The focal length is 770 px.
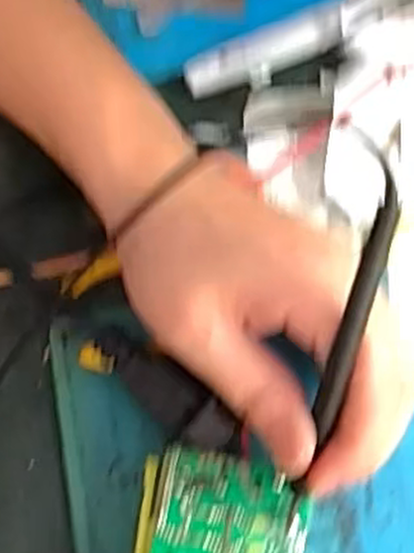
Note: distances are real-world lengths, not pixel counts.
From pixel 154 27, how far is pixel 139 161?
11.3 centimetres

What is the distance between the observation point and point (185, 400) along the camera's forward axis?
29.3 cm

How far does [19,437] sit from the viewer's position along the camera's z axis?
307 millimetres

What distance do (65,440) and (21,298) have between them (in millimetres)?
64

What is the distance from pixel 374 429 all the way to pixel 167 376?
0.081m

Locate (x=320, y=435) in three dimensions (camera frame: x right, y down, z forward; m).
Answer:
(0.038, 0.053, 0.257)

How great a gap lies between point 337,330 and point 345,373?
0.014m

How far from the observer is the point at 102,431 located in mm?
311

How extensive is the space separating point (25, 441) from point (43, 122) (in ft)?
0.419

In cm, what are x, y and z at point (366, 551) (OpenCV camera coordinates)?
(6.5, 11.3, 31.3)

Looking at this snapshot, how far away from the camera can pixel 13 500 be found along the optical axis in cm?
30.0

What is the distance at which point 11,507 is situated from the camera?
0.299m

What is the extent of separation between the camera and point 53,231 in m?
0.336

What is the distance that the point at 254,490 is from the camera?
0.288 metres

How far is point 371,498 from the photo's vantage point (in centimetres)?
31.8

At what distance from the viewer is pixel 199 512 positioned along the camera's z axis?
0.282 meters

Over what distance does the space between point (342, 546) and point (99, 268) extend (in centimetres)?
15.2

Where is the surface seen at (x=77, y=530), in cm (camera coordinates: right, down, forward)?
(-5.2, 10.2, 29.6)
